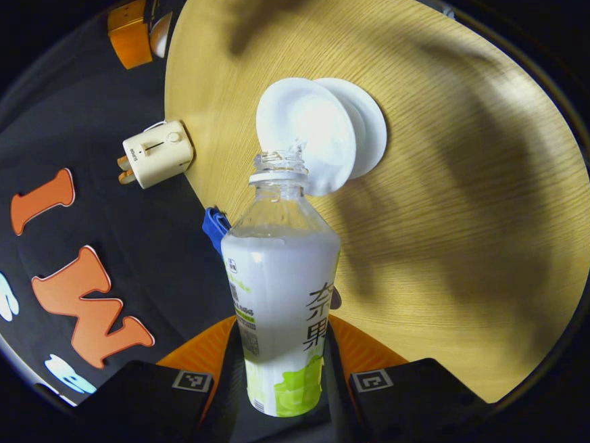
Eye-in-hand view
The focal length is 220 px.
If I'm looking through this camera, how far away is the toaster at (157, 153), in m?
0.391 m
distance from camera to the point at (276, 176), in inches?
3.8 in
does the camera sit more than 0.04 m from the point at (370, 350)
yes
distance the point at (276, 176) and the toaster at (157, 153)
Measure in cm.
44.4 cm
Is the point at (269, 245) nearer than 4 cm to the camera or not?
no
